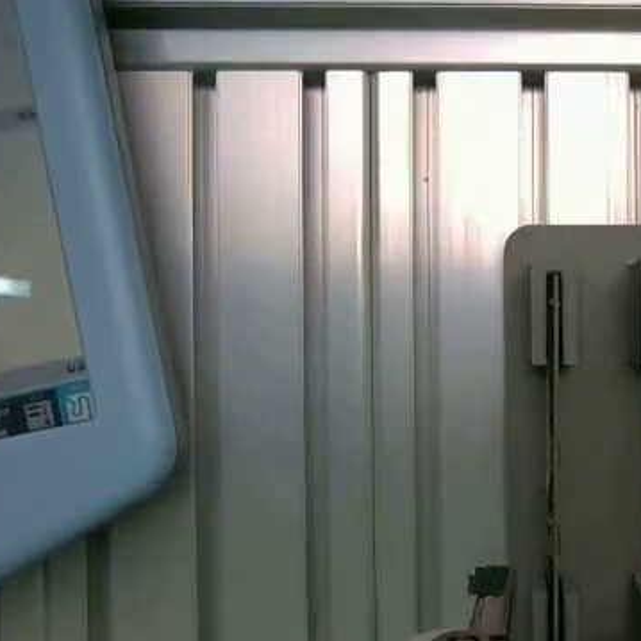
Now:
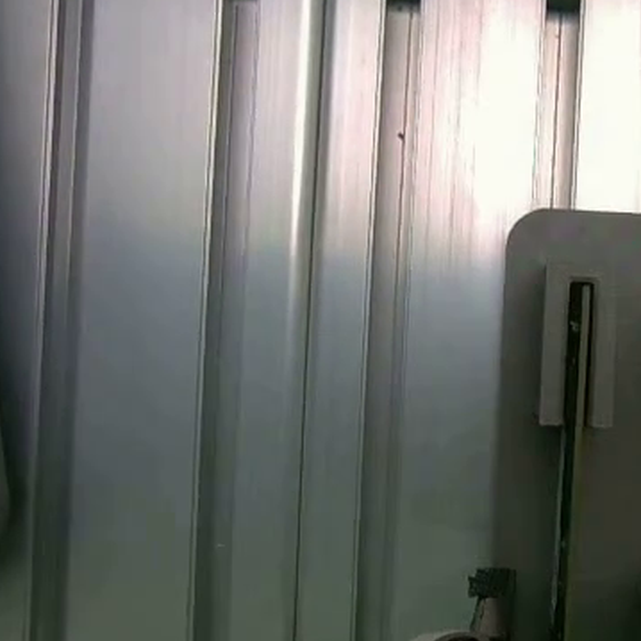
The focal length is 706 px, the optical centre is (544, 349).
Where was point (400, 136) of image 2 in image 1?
[426, 180]
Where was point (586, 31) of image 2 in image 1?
[550, 101]
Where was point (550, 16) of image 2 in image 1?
[525, 93]
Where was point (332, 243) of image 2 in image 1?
[386, 258]
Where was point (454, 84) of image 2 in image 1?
[462, 144]
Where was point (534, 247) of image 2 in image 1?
[522, 251]
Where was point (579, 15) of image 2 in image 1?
[544, 90]
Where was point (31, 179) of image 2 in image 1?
[180, 225]
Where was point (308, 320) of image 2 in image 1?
[371, 310]
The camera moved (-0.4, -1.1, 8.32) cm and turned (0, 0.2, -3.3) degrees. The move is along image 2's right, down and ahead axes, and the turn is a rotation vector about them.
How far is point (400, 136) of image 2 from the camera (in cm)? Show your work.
Same point in image 1: (426, 180)
Lens distortion: small
Corrected for the turn = (426, 180) rotated by (0, -0.2, 3.3) degrees = (433, 173)
Disparity in y = 173 − 136 = 37 px
Pixels from centre = 173 − 349 = -176 px
Depth = (focal length × move down − pixels from centre × move ahead) ÷ disparity = (706 × (-1.1) − (-176) × 8.32) ÷ 37 = (-776.6 − (-1464.32)) ÷ 37 = 687.72 ÷ 37 = 18.6 cm
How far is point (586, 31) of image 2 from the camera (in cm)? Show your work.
Same point in image 1: (550, 101)
Lens distortion: small
Corrected for the turn = (550, 101) rotated by (0, -0.2, 3.3) degrees = (562, 102)
Disparity in y = 102 − 31 = 71 px
Pixels from centre = 102 − 349 = -247 px
Depth = (focal length × move down − pixels from centre × move ahead) ÷ disparity = (706 × (-1.1) − (-247) × 8.32) ÷ 71 = (-776.6 − (-2055.04)) ÷ 71 = 1278.44 ÷ 71 = 18.0 cm
